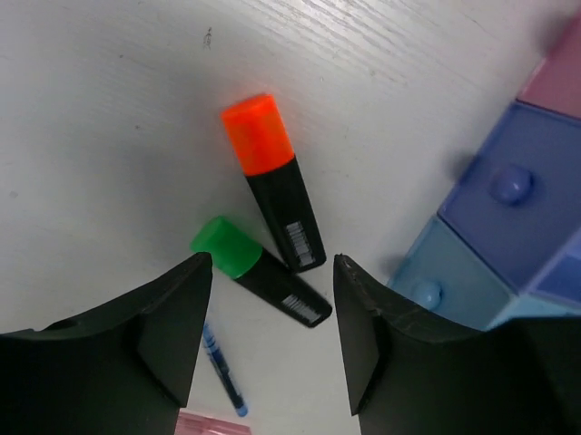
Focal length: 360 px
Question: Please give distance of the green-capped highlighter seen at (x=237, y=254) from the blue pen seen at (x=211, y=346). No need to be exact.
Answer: About 9 cm

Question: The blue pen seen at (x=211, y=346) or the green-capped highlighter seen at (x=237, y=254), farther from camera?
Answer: The blue pen

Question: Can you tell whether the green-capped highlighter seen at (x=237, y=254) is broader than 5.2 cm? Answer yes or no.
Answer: No

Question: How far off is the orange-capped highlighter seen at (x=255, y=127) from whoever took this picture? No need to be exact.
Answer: About 16 cm

